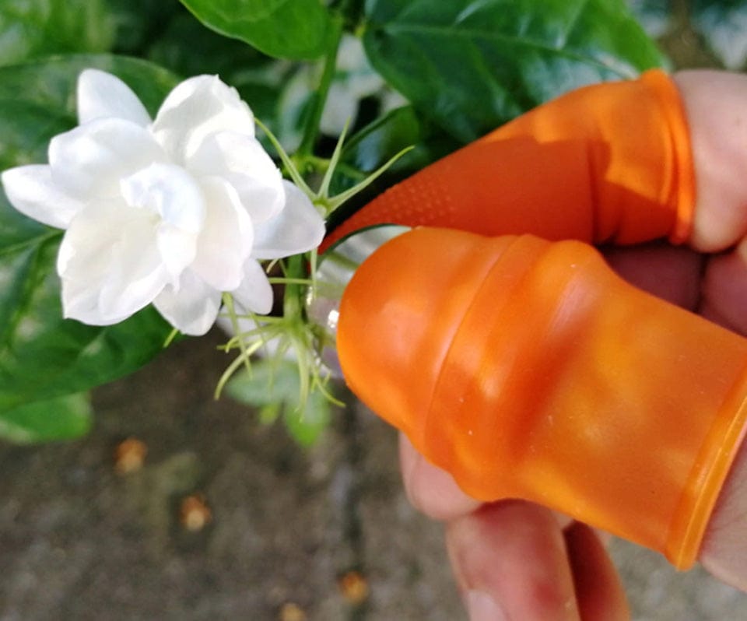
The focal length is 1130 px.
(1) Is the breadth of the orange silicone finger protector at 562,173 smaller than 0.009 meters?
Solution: No
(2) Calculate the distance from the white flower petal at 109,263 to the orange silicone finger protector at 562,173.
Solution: 7.3 centimeters
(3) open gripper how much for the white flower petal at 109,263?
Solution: 1.3 centimeters
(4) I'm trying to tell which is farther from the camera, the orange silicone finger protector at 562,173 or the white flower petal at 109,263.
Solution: The orange silicone finger protector
